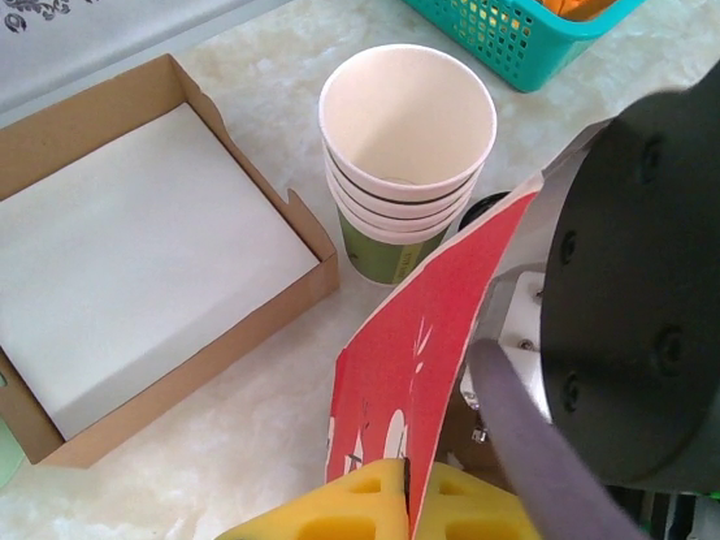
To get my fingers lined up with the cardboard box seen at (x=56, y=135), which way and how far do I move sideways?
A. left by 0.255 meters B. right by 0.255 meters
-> A
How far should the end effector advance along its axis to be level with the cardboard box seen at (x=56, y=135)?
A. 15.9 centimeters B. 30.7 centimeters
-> B
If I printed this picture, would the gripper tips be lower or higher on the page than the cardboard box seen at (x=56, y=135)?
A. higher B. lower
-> B
